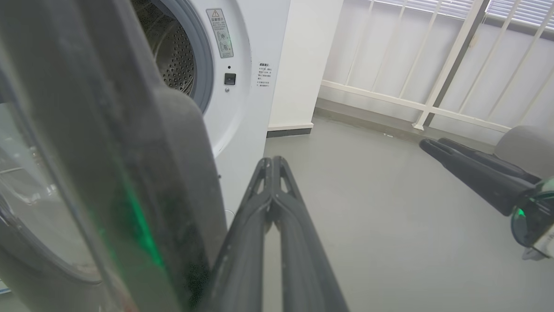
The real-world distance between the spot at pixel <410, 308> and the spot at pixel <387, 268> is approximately 4.7 inches.
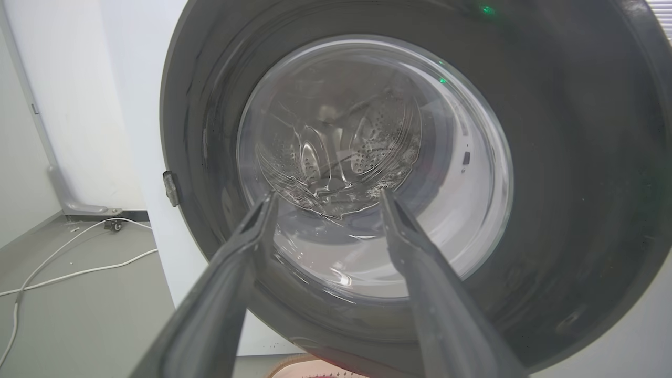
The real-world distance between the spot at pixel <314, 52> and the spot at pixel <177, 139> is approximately 8.1 inches.
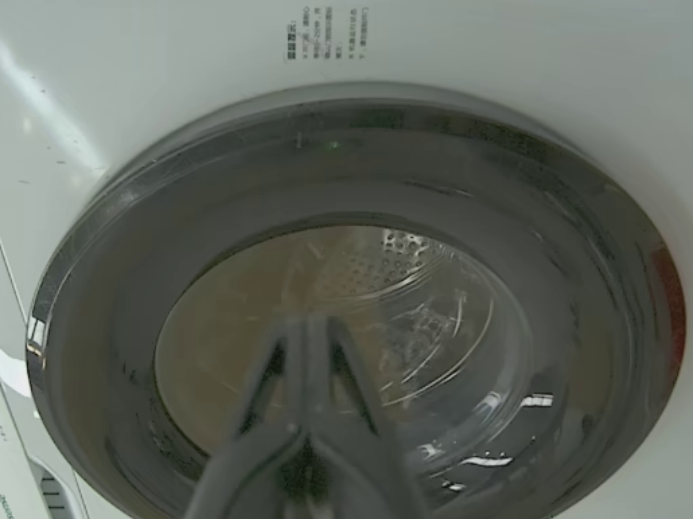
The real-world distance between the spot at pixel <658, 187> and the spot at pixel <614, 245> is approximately 2.5 inches.
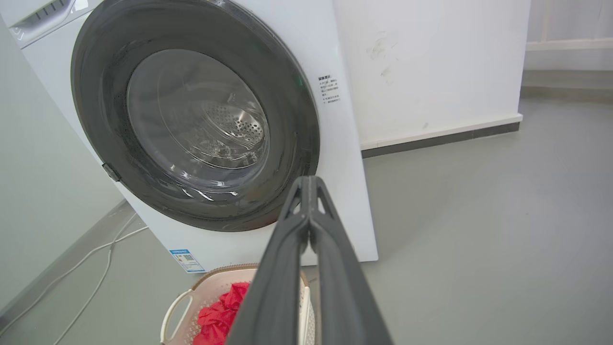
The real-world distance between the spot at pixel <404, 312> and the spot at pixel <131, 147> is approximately 28.6 inches.
